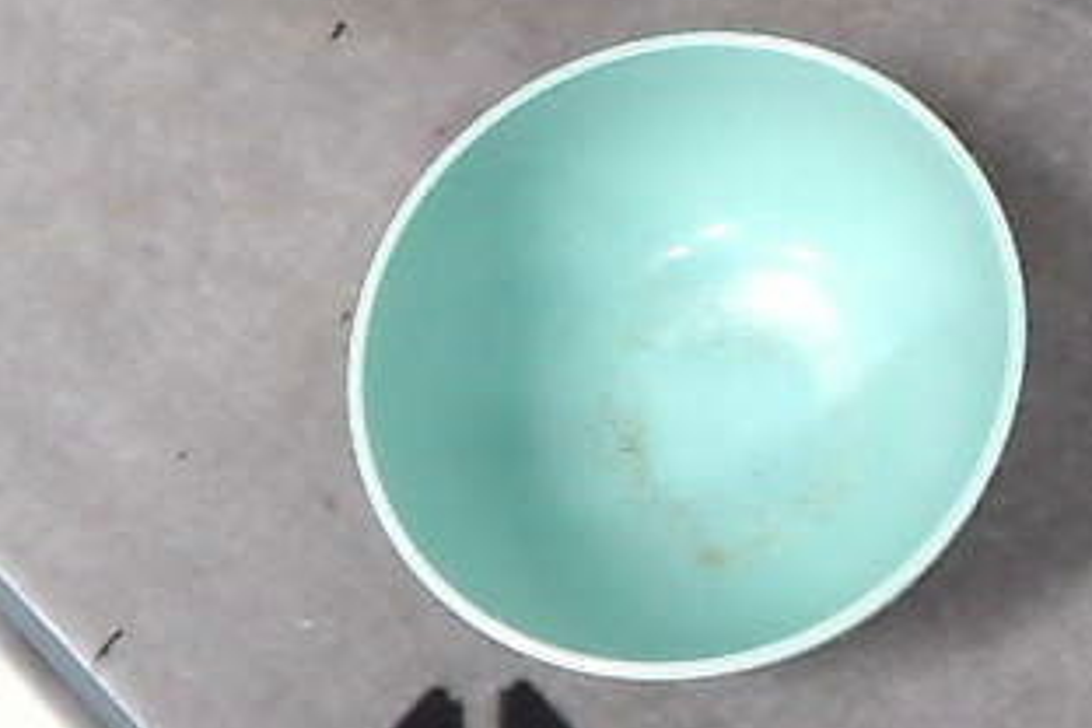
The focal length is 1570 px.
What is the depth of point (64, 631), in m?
0.364
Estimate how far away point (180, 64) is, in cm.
40.8
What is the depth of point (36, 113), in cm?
42.0
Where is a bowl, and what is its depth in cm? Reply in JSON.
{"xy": [691, 330], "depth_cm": 33.4}
